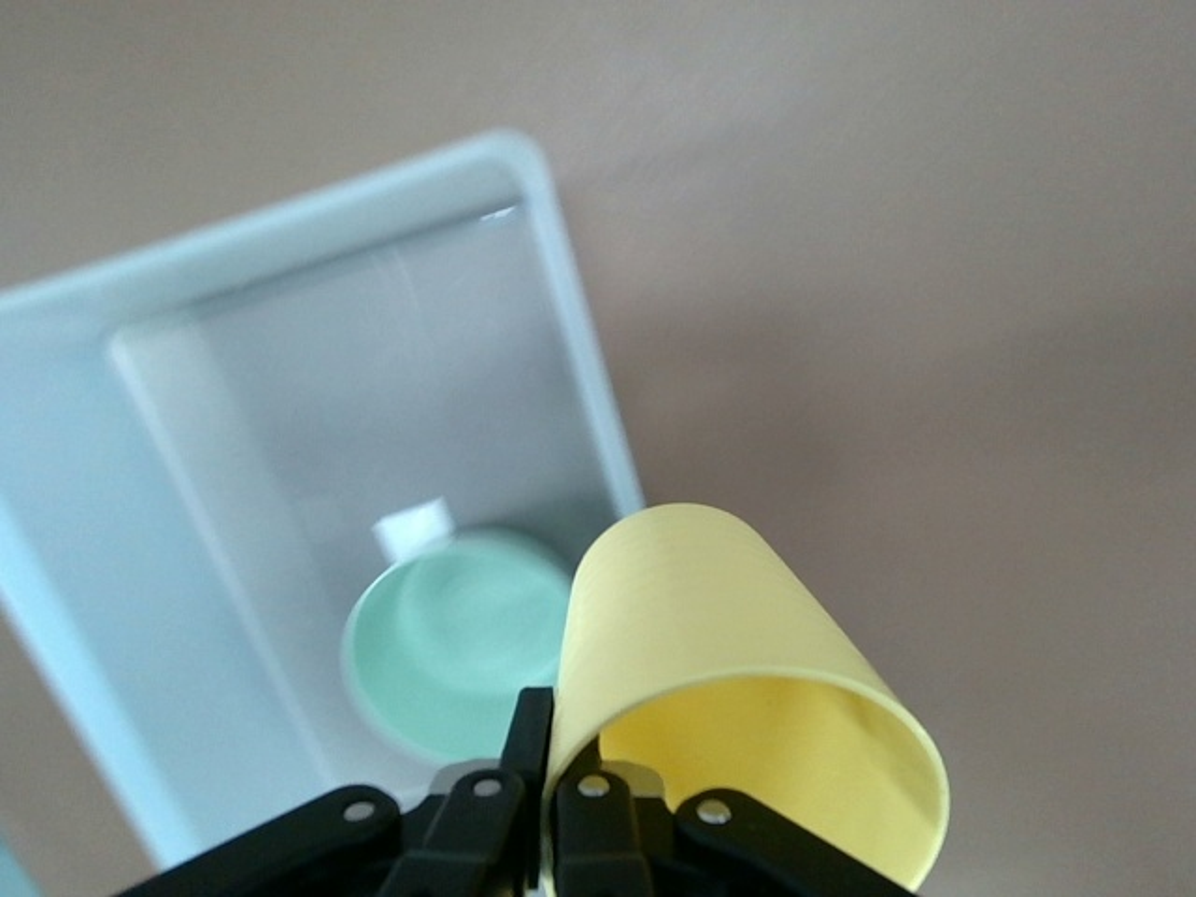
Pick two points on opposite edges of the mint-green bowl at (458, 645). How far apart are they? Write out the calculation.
Real size ~ 12.5 cm
Edges: (384, 735), (532, 540)
Apparent size = sqrt((532 - 384)**2 + (735 - 540)**2) = 245 px
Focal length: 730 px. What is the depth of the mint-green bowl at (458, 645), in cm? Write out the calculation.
Depth = focal length * real size / apparent size = 730 * 12.5 / 245 = 37.2 cm
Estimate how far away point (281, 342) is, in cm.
34.3
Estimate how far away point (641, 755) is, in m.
0.193
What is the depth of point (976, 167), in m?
0.317
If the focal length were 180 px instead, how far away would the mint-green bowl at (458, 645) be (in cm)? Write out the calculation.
Depth = focal length * real size / apparent size = 180 * 12.5 / 245 = 9.2 cm
